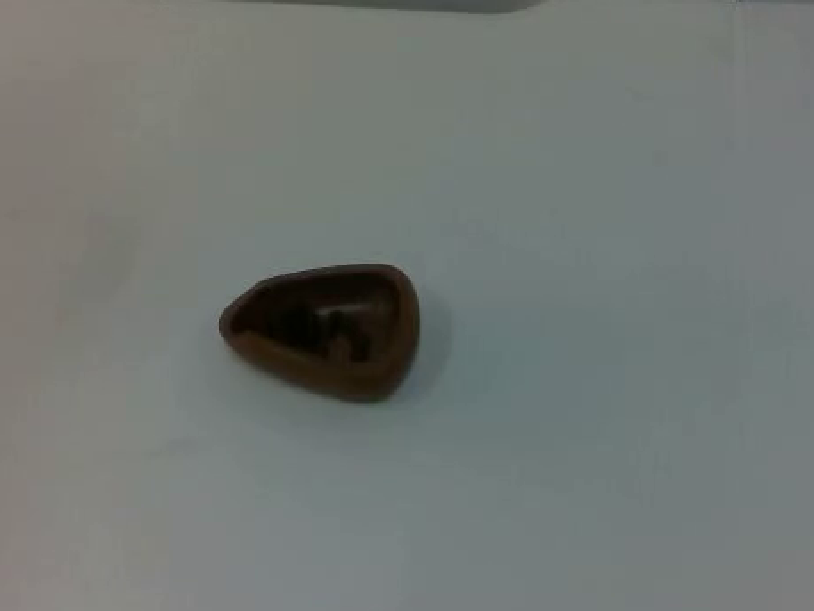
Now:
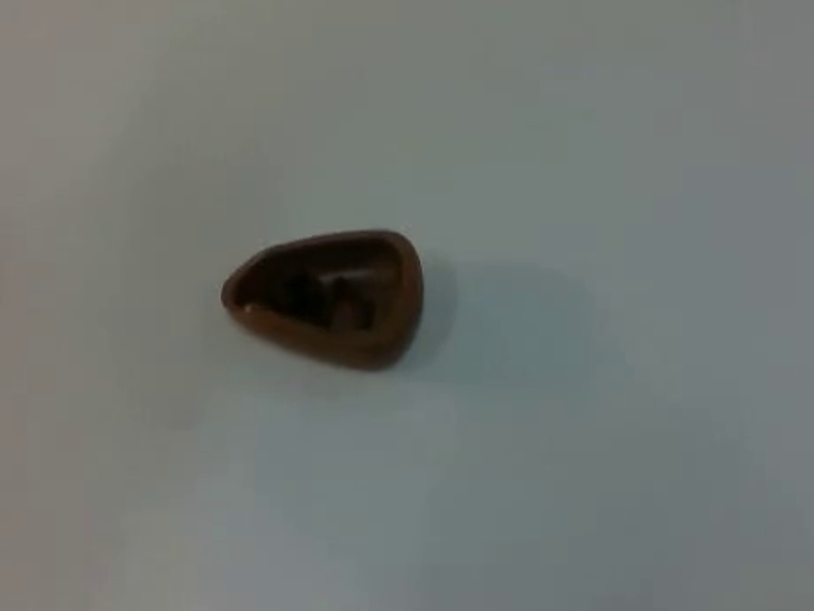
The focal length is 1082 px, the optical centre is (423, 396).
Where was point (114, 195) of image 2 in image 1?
[116, 226]
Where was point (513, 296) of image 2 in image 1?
[508, 336]
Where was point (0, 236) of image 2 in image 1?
[0, 261]
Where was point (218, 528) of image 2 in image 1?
[204, 551]
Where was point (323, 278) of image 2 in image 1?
[320, 311]
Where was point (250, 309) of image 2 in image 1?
[246, 337]
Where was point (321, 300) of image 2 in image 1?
[318, 331]
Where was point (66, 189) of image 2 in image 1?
[69, 220]
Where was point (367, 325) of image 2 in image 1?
[363, 357]
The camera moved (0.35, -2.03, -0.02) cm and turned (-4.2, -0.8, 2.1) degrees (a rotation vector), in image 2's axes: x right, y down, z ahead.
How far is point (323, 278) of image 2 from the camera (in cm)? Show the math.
In image 1: (320, 311)
Lens distortion: small
With the camera's turn undone = (320, 311) rotated by (4.2, 0.8, -2.1) degrees = (330, 234)
Disparity in y = 234 − 278 = -44 px
Pixels from centre = 234 − 396 = -162 px
Depth = (focal length × move down − pixels from centre × move ahead) ÷ disparity = (1082 × (-2.03) − (-162) × (-0.02)) ÷ (-44) = (-2196.46 − 3.24) ÷ (-44) = -2199.7 ÷ (-44) = 50.0 cm
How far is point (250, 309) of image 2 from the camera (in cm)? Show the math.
In image 1: (246, 337)
Lens distortion: small
With the camera's turn undone = (246, 337) rotated by (4.2, 0.8, -2.1) degrees = (257, 264)
Disparity in y = 264 − 309 = -45 px
Pixels from centre = 264 − 396 = -132 px
Depth = (focal length × move down − pixels from centre × move ahead) ÷ disparity = (1082 × (-2.03) − (-132) × (-0.02)) ÷ (-45) = (-2196.46 − 2.64) ÷ (-45) = -2199.1 ÷ (-45) = 48.9 cm
